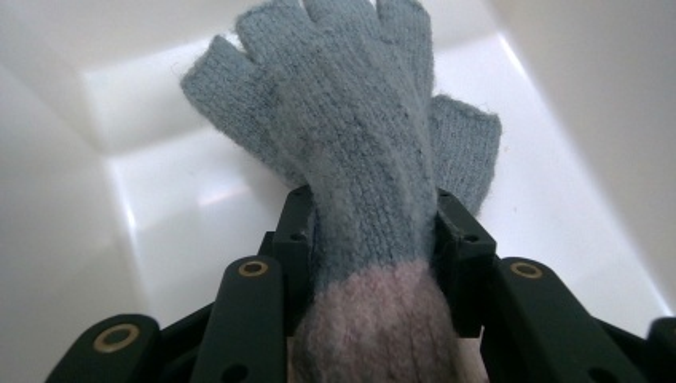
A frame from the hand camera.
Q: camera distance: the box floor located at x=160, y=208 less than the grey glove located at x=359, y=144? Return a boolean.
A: false
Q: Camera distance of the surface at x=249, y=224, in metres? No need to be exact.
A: I'd estimate 0.15m.
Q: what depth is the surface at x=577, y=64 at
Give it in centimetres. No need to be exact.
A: About 16cm.
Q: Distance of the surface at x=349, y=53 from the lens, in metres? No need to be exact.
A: Close to 0.10m.
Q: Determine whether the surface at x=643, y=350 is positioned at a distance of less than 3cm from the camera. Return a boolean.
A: false
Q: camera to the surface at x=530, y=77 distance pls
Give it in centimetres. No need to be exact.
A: I'd estimate 18cm.
